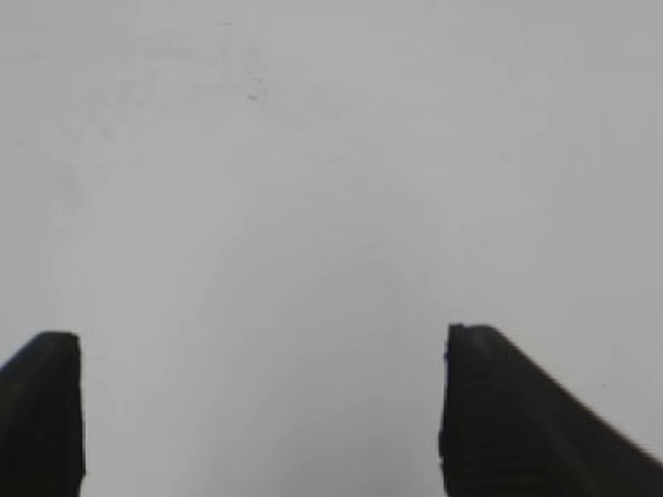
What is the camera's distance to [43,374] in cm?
10.0

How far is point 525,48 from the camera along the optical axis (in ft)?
1.688

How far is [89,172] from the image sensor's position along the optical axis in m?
0.426

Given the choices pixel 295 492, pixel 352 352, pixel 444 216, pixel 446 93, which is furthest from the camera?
pixel 446 93

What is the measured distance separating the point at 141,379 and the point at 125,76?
19.0cm

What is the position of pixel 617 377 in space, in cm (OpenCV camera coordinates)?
(12.8, 5.8, 39.2)

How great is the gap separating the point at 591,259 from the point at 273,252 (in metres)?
0.158

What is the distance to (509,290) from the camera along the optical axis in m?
0.412

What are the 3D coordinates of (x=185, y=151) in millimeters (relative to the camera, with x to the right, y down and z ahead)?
(-77, -51, 440)

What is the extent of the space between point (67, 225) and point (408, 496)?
0.203 m

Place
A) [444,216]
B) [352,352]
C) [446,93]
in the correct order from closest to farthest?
[352,352], [444,216], [446,93]

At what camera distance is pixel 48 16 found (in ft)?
1.601

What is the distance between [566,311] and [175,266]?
0.613 ft

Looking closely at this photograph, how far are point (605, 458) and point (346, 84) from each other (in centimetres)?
41.2

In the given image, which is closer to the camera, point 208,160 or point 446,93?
point 208,160

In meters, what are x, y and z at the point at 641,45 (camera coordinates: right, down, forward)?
(0.189, -0.125, 0.526)

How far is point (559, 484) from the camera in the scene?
8.4 centimetres

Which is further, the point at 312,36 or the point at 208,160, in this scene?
the point at 312,36

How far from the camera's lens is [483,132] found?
471mm

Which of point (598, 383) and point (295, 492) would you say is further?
point (598, 383)

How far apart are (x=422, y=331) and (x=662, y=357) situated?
0.361 feet

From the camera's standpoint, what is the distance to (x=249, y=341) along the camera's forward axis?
0.380 meters

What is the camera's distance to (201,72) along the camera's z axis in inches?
18.72
